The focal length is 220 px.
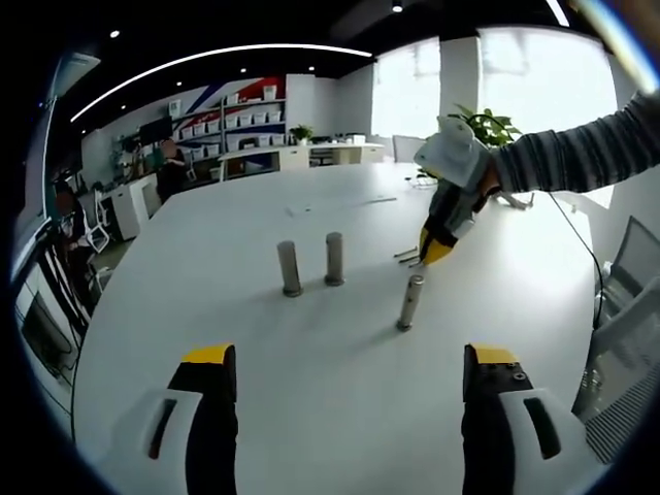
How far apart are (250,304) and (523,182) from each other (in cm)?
35.7

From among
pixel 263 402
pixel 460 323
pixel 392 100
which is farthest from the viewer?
pixel 392 100

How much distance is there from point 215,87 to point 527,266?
6088 mm

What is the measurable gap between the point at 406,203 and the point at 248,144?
4.967 m

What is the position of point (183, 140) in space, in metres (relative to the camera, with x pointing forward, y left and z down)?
(3.414, 3.644, -2.509)

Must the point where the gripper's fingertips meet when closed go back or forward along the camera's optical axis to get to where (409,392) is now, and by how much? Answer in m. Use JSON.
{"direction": "forward", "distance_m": 0.034}

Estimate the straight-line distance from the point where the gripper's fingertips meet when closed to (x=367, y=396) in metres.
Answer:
0.069

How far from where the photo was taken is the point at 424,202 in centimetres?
57.5

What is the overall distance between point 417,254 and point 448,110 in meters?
2.869

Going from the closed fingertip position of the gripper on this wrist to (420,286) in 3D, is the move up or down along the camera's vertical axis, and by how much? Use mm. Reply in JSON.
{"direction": "up", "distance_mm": 29}

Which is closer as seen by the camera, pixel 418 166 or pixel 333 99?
pixel 418 166

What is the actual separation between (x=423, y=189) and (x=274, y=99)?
5.095m

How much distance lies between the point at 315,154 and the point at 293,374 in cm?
450.4

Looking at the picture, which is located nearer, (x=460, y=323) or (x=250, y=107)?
(x=460, y=323)

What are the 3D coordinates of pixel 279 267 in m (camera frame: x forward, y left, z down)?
(0.302, 0.093, 0.022)

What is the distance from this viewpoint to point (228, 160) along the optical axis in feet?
13.109

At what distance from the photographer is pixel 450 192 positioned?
0.860 feet

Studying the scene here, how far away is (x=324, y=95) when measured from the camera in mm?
4588

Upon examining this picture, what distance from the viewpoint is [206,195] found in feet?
2.229

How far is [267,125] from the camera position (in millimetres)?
4252

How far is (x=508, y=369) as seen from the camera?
65 millimetres

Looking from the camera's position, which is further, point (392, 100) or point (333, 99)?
point (333, 99)

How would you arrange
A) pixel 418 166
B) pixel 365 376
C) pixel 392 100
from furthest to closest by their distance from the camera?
1. pixel 392 100
2. pixel 418 166
3. pixel 365 376

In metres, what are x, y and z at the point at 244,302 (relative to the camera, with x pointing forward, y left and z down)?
(0.238, 0.120, 0.061)

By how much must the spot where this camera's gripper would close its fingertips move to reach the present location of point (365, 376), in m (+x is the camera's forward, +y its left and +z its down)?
(0.049, -0.014, 0.048)

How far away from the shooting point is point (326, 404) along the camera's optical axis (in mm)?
142

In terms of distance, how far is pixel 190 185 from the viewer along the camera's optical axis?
3019 mm
